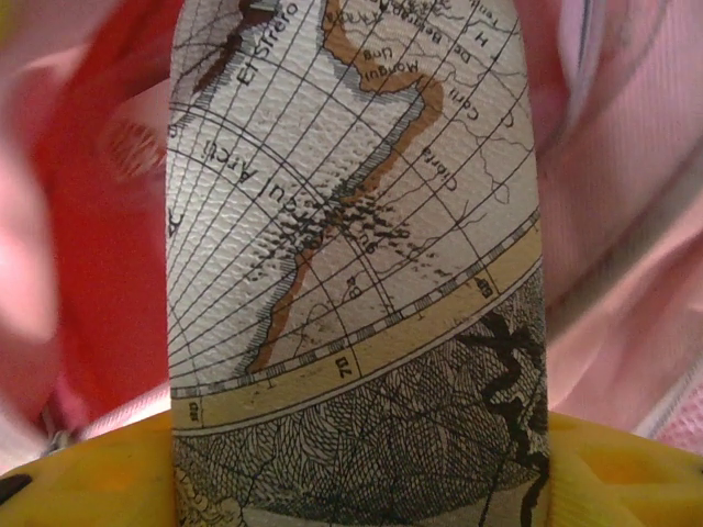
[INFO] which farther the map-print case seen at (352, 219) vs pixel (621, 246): Pixel (621, 246).
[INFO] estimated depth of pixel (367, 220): 0.06m.
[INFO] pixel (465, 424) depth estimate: 0.06m.
